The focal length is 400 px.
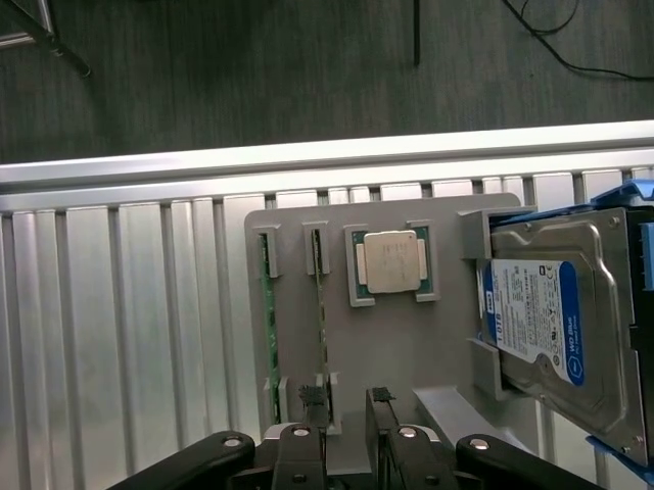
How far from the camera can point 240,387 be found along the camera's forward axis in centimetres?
30.1

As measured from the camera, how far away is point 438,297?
0.946 ft

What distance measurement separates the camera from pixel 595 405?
0.176 meters

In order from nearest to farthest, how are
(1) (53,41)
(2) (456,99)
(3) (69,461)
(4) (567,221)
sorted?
1. (4) (567,221)
2. (3) (69,461)
3. (1) (53,41)
4. (2) (456,99)

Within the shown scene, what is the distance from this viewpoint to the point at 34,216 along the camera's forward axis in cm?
30.0

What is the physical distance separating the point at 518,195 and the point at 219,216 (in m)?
0.231

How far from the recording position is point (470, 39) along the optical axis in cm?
119.5

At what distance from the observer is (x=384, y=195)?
307mm

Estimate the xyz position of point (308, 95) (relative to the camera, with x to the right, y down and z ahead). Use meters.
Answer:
(-0.053, -0.449, 1.165)

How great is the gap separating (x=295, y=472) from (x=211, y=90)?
4.024ft

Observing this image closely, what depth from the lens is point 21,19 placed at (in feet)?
2.975

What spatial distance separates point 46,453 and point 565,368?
355 mm

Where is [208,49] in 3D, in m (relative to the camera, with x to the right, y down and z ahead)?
(-0.340, -0.582, 1.158)

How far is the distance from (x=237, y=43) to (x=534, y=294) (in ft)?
3.911

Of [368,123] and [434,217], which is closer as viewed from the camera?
[434,217]

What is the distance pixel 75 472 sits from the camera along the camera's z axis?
29.7cm

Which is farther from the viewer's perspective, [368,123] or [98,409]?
[368,123]

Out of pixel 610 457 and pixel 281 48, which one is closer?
pixel 610 457

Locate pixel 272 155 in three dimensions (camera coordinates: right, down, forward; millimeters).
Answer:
(-41, -72, 307)

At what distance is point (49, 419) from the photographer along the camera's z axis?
11.72 inches

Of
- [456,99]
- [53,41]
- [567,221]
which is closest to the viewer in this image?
[567,221]

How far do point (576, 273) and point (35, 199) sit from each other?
14.03 inches

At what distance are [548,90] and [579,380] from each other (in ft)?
4.186
